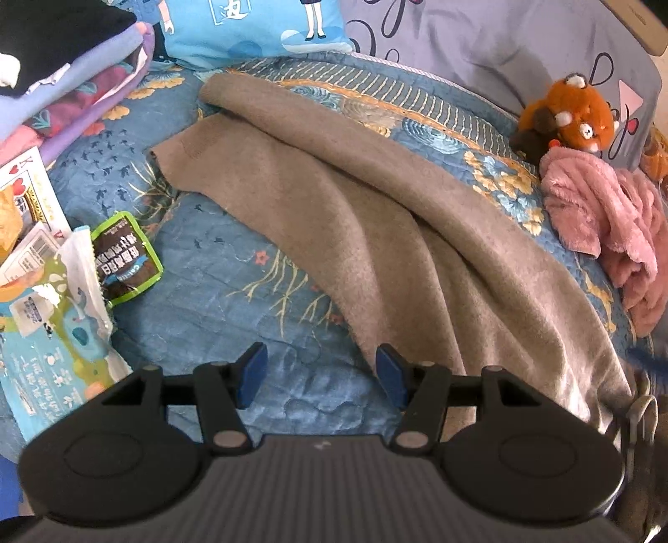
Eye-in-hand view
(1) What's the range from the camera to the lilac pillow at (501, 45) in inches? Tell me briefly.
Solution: The estimated depth of the lilac pillow at (501, 45) from the camera is 16.4 inches.
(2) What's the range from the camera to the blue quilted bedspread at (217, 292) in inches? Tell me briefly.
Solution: The estimated depth of the blue quilted bedspread at (217, 292) from the camera is 8.8 inches.
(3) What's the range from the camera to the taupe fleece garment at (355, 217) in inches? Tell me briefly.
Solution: The estimated depth of the taupe fleece garment at (355, 217) from the camera is 10.2 inches.
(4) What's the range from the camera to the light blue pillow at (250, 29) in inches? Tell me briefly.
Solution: The estimated depth of the light blue pillow at (250, 29) from the camera is 14.1 inches.
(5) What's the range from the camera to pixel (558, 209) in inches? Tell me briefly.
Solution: The estimated depth of pixel (558, 209) from the camera is 14.4 inches.
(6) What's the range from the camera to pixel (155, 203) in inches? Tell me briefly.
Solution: The estimated depth of pixel (155, 203) from the camera is 12.1 inches.
